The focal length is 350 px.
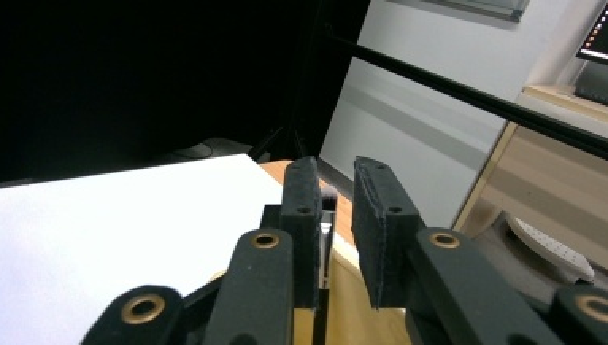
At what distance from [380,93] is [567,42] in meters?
0.673

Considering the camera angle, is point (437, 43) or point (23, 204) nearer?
point (23, 204)

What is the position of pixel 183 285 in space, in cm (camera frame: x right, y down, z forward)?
(-9.5, 8.9, 27.5)

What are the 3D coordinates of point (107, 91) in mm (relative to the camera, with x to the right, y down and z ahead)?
(-612, -252, 1066)

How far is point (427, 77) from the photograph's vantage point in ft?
3.390

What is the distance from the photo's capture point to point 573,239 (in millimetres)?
1110

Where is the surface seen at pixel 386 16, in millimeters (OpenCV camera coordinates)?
(336, -632, 1381)

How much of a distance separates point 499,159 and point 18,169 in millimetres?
1572

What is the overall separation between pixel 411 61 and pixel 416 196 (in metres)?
0.553

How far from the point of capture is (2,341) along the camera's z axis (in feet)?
0.688

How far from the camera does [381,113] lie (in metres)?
1.507

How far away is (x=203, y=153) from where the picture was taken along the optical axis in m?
1.526

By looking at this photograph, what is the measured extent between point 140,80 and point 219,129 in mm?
387

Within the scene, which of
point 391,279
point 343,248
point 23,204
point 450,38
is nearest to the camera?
point 391,279

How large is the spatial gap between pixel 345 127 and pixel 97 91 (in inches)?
40.81

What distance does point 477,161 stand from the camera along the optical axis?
4.112 ft

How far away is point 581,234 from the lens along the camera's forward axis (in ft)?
3.578

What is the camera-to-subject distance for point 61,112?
1.023 metres

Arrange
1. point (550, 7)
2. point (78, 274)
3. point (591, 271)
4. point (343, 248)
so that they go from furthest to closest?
point (591, 271) → point (550, 7) → point (78, 274) → point (343, 248)

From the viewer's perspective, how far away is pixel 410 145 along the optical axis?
143.5 cm

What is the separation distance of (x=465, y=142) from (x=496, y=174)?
0.153 m

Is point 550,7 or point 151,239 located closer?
point 151,239

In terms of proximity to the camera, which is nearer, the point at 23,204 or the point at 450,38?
the point at 23,204
